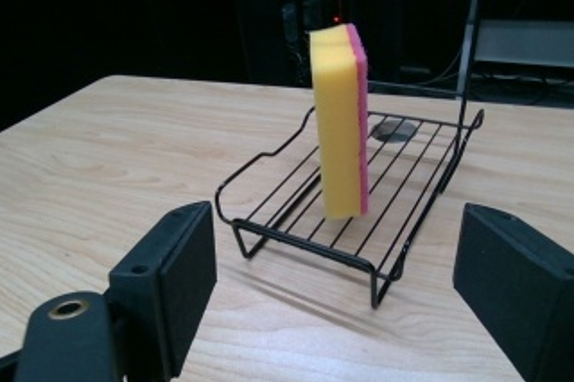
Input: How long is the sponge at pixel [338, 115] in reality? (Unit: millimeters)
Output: 125 millimeters
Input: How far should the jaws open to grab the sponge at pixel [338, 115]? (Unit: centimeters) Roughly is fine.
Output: 3 centimeters
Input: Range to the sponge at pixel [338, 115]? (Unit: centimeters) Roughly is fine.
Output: 22 centimeters
